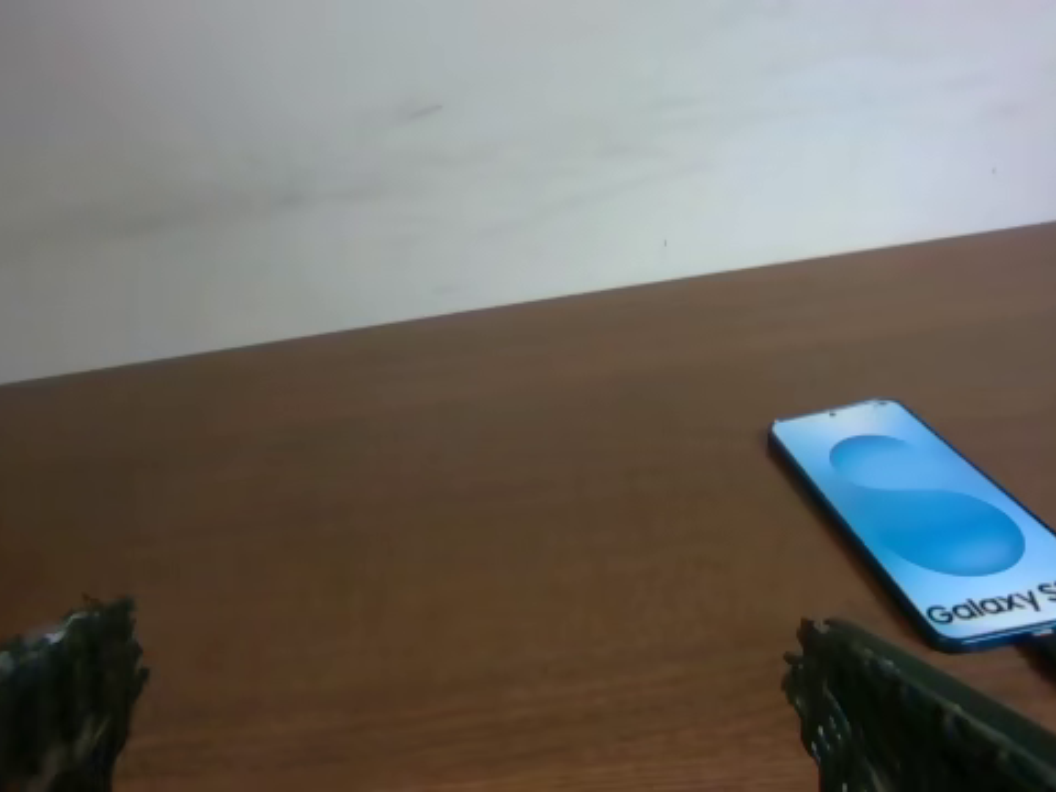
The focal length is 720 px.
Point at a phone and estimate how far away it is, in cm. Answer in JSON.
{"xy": [993, 584], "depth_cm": 28.4}
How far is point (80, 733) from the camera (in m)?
0.083
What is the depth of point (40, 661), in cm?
7.5
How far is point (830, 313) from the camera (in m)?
0.520
